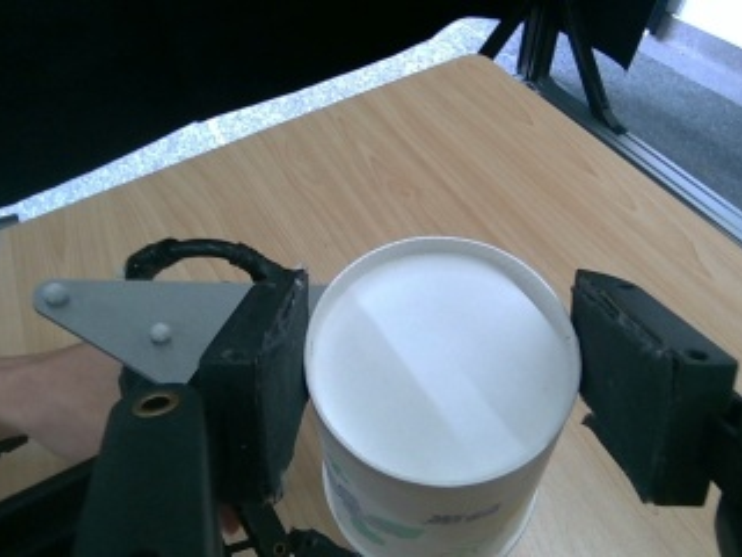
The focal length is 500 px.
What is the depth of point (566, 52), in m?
1.616
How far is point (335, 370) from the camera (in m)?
0.089
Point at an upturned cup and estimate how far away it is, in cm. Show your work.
Position in the image: (439, 372)
Edge pixels: (311, 396), (576, 396)
Size in the image = 576 - 311 = 265 px
Real size: about 4.5 cm
Depth = focal length * real size / size in the image = 500 * 4.5 / 265 = 8.5 cm
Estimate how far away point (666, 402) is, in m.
0.071
